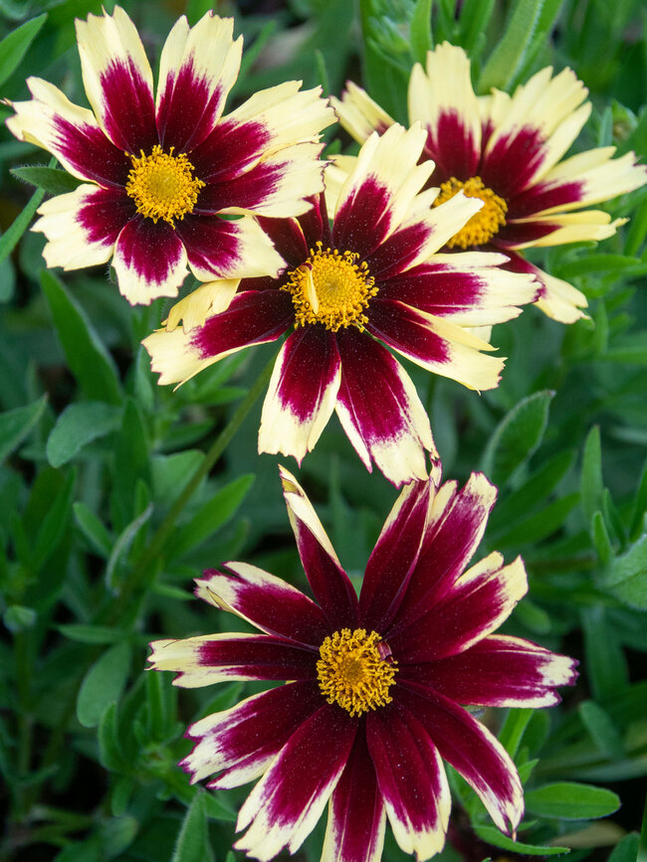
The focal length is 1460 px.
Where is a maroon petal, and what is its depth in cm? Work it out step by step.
Location: (498, 673)
Endpoints: (406, 675), (575, 673)
Size in pixels = √((575 − 406)² + (675 − 673)²) = 169 px
Real size ≈ 2.2 cm
Depth = focal length × real size ÷ size in pixels = 1460 × 2.2 ÷ 169 = 19.0 cm
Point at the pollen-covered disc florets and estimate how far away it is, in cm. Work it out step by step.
Location: (330, 289)
Endpoints: (284, 284), (374, 294)
Size in pixels = √((374 − 284)² + (294 − 284)²) = 91 px
Real size ≈ 1.2 cm
Depth = focal length × real size ÷ size in pixels = 1460 × 1.2 ÷ 91 = 19.3 cm
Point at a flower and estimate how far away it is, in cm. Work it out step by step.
Location: (358, 313)
Endpoints: (260, 430), (478, 206)
Size in pixels = √((478 − 260)² + (430 − 206)²) = 313 px
Real size ≈ 4.1 cm
Depth = focal length × real size ÷ size in pixels = 1460 × 4.1 ÷ 313 = 19.1 cm
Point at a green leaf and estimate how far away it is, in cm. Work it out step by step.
Location: (82, 344)
Endpoints: (44, 270), (111, 403)
Size in pixels = √((111 − 44)² + (403 − 270)²) = 149 px
Real size ≈ 2.5 cm
Depth = focal length × real size ÷ size in pixels = 1460 × 2.5 ÷ 149 = 24.5 cm
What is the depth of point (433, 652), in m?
0.19
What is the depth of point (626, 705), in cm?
25.2
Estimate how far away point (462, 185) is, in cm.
22.3
